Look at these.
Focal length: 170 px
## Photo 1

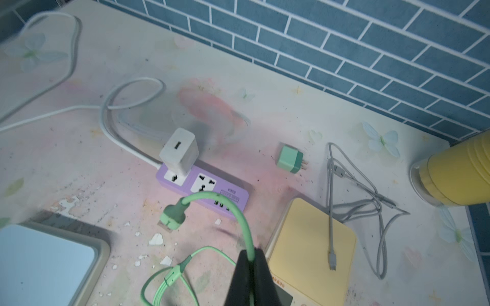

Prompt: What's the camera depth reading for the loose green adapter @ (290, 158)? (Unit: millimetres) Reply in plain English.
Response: I'd say 362 millimeters.

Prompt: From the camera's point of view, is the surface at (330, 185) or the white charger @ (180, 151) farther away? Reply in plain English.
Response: It's the surface at (330, 185).

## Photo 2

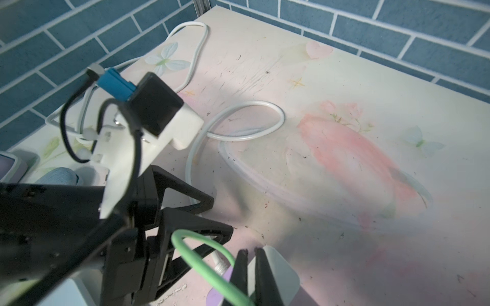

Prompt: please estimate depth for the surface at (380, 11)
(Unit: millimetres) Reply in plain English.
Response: Estimated at 282 millimeters.

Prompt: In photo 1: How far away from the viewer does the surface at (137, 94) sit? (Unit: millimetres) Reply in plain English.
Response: The surface at (137, 94) sits about 390 millimeters away.

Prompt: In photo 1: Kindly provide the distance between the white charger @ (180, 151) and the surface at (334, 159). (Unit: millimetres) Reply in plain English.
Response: It comes to 344 millimeters.

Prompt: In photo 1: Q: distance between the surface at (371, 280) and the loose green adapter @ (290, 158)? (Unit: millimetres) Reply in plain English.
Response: I'd say 254 millimeters.

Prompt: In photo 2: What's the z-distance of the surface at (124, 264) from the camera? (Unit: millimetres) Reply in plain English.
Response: Somewhere near 109 millimeters.

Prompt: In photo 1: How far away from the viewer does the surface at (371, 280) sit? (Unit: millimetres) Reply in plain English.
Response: 315 millimeters from the camera.

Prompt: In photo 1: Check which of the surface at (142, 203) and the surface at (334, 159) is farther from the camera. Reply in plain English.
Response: Looks like the surface at (334, 159).

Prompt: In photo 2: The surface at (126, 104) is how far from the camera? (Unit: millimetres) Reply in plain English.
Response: About 106 millimeters from the camera.

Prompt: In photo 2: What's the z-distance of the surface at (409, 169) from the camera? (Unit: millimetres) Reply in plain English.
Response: It's roughly 221 millimeters from the lens.

